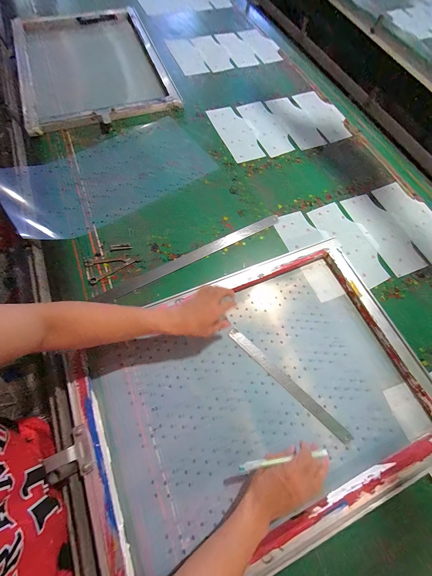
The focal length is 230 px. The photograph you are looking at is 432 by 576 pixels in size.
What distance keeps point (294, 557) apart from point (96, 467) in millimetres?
380

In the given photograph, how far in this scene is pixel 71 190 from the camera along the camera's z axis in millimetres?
715

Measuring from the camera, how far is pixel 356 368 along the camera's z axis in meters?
0.548

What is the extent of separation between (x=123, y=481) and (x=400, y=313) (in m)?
0.740

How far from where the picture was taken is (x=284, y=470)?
0.401 meters

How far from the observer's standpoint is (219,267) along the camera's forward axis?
63.2 cm

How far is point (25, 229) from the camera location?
580mm

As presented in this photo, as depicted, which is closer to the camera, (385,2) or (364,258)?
(364,258)

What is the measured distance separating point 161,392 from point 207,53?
4.539 feet

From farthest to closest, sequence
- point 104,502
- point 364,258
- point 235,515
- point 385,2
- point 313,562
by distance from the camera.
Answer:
point 385,2 → point 364,258 → point 313,562 → point 104,502 → point 235,515

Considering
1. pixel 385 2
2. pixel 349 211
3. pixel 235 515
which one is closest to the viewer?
pixel 235 515

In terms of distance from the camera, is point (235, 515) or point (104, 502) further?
point (104, 502)

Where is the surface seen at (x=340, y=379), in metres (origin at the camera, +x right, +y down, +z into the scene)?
(0.288, 0.211, 0.539)

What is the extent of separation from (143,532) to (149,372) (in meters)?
0.274

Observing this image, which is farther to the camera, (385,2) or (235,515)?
(385,2)

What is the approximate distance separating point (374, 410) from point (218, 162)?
2.676 feet

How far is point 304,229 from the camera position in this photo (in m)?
0.695

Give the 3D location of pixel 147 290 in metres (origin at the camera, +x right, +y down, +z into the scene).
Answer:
(-0.178, 0.008, 0.603)

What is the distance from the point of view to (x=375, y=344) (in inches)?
22.58

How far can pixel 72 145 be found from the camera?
808mm

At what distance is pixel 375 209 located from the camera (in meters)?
0.722

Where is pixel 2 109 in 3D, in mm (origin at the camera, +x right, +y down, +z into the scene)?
(-631, -527, 688)

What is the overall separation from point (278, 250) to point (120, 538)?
27.11 inches
